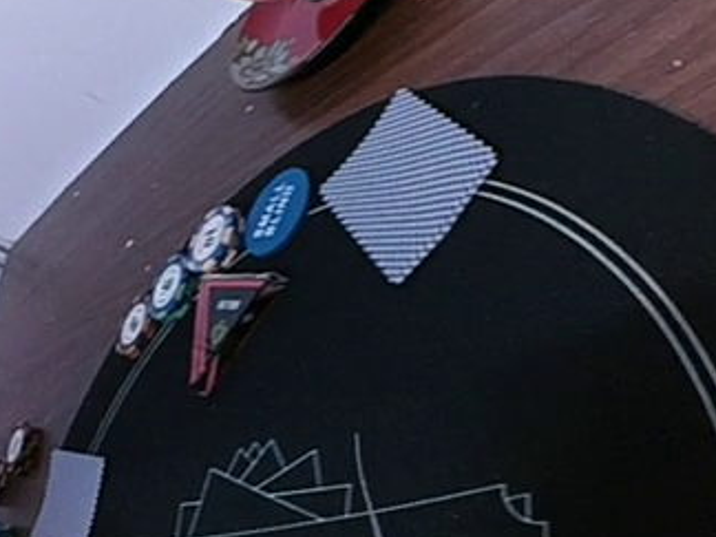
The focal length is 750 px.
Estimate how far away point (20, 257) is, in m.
0.749
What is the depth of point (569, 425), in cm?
20.4
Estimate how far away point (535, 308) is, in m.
0.233
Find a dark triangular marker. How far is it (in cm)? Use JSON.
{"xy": [235, 299], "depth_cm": 35.2}
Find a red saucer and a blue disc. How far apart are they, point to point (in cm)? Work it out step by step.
Red saucer: pixel (283, 34), depth ≈ 47.0 cm
Blue disc: pixel (279, 211), depth ≈ 36.6 cm
Difference in the image plane ≈ 12.0 cm
Depth difference = 47.0 - 36.6 = 10.4 cm
Straight-line distance = sqrt(difference in the image plane^2 + depth difference^2) = sqrt(12.0^2 + 10.4^2) = 15.9 cm
